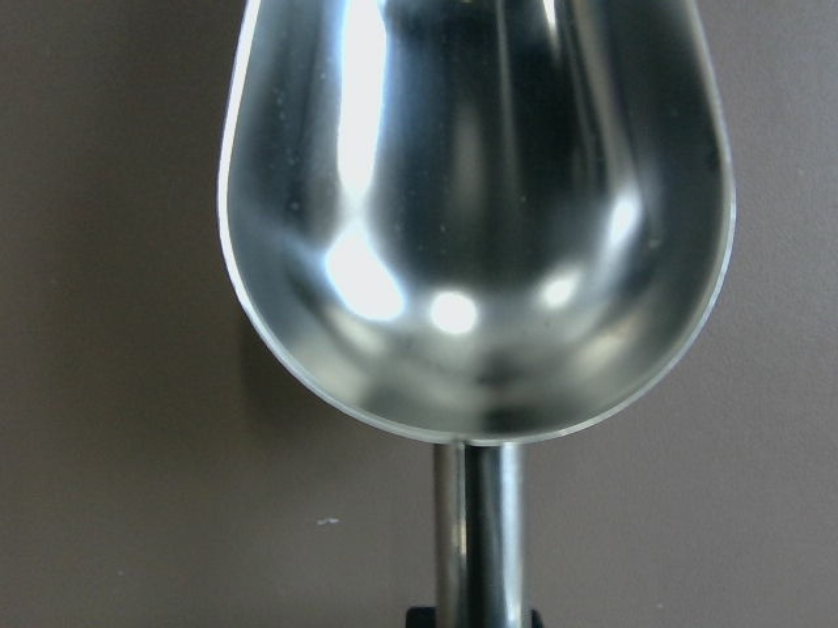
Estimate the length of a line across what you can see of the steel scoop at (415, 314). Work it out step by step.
Real size ≈ 9.5 cm
Edge pixels: (248, 314), (707, 314)
Size in the image = 707 − 248 = 459 px
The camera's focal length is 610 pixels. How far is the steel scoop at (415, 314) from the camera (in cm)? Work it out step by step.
Distance from the camera = focal length × real size / size in the image = 610 × 9.5 / 459 = 12.6 cm
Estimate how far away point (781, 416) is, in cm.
16.8
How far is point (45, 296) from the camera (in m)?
0.159
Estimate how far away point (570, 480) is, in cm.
16.8
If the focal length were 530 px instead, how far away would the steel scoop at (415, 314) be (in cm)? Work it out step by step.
Distance from the camera = focal length × real size / size in the image = 530 × 9.5 / 459 = 11.0 cm
